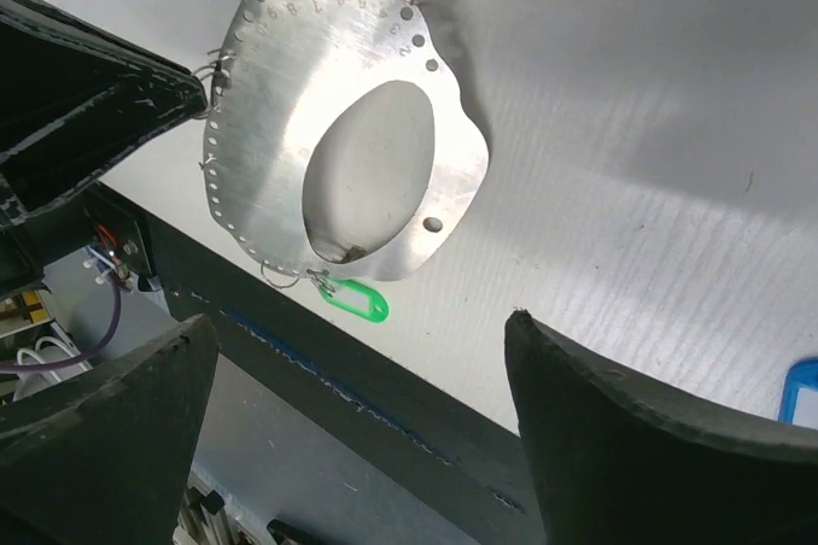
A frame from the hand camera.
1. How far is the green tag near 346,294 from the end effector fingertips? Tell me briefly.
About 15.4 centimetres.
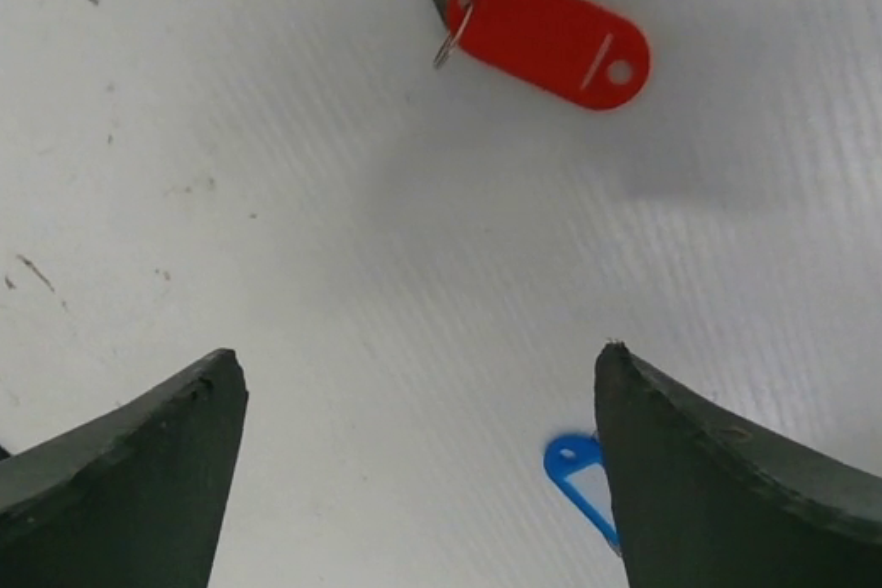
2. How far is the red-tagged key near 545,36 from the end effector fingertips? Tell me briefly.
About 7.9 centimetres.
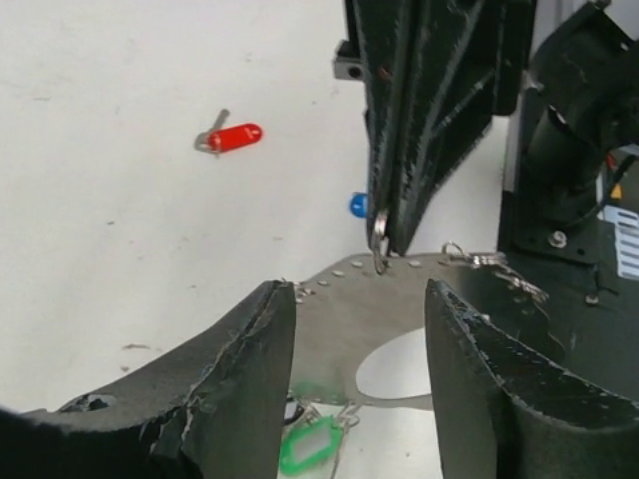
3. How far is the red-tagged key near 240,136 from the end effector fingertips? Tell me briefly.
About 37.1 centimetres.
